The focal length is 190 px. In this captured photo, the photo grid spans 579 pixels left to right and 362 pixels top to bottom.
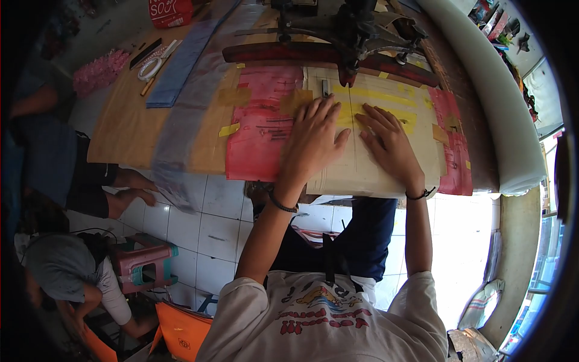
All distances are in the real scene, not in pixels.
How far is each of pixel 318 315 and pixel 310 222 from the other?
887 mm

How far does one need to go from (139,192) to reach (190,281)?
0.766 meters

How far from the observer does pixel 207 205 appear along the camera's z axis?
3.942ft

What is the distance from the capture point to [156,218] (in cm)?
116.7

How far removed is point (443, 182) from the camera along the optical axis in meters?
0.306

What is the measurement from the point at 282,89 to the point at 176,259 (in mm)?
1307

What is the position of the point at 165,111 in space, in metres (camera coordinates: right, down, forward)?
(-0.289, -0.159, 0.356)

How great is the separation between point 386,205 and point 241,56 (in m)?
0.495

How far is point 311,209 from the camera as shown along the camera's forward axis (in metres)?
1.145

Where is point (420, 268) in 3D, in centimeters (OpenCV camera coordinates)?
(28.7, 19.2, 28.2)

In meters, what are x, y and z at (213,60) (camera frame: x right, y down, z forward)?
(-0.189, -0.304, 0.384)

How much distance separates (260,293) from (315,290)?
13.4 cm

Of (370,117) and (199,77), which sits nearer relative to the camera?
(370,117)

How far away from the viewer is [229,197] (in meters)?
1.198

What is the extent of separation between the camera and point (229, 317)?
217mm

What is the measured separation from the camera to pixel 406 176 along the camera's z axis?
0.922 ft

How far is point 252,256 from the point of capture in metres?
0.320

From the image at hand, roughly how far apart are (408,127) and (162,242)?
1.573m

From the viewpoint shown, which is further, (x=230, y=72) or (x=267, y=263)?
(x=230, y=72)

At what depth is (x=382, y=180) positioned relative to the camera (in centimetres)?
31.8

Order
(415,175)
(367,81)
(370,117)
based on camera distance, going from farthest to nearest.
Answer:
(367,81), (370,117), (415,175)

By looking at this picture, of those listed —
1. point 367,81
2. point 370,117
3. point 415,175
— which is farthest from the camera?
point 367,81

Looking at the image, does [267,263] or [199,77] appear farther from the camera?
[199,77]
